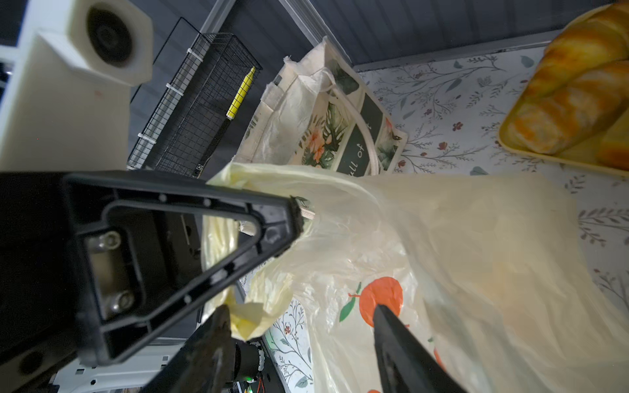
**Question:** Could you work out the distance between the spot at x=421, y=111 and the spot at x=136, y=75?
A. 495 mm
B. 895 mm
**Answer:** A

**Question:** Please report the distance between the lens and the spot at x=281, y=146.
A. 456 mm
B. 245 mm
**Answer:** A

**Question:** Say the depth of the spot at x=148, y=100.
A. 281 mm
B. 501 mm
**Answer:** B

